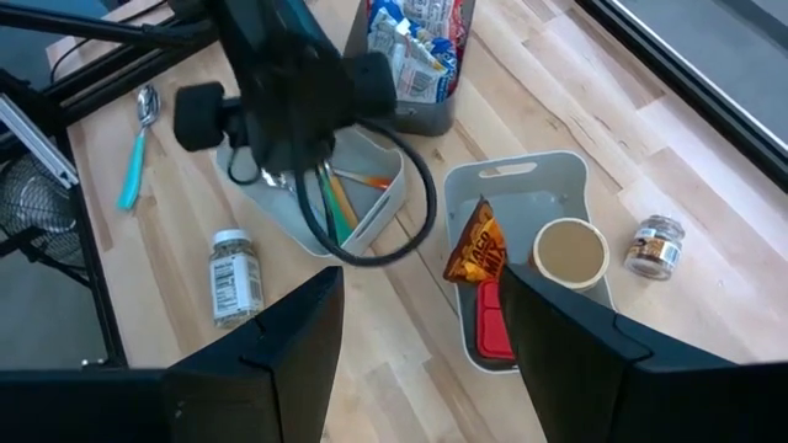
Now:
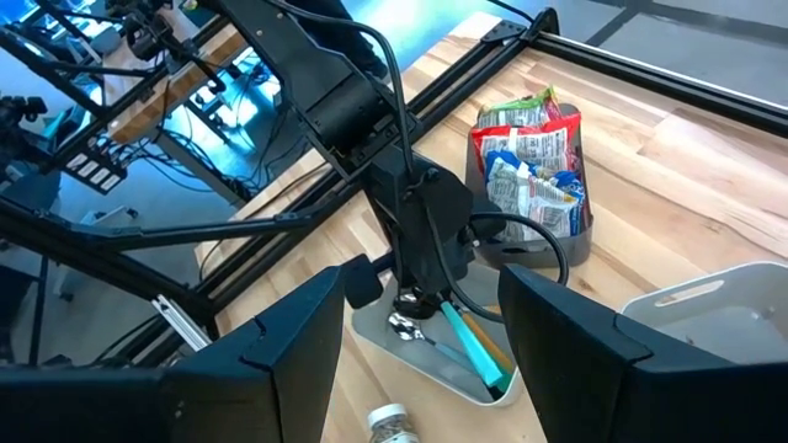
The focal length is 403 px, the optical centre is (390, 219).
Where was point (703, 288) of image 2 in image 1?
[521, 167]
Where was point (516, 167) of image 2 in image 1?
[397, 22]
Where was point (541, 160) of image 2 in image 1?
[425, 22]
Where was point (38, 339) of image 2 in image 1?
out of view
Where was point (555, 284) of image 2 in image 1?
on the gripper
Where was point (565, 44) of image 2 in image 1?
out of view
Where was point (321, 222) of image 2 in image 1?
[203, 47]
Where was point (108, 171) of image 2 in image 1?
out of view
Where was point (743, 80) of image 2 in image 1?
[661, 17]
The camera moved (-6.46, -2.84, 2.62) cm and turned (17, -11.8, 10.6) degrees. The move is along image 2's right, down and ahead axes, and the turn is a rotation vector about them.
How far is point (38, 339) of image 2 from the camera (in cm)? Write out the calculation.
Match in image 1: out of view, so can't triangulate
Depth ≈ 246.2 cm
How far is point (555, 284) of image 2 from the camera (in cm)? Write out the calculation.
Match in image 1: it moves with the camera, so can't triangulate
Depth ≈ 9.0 cm
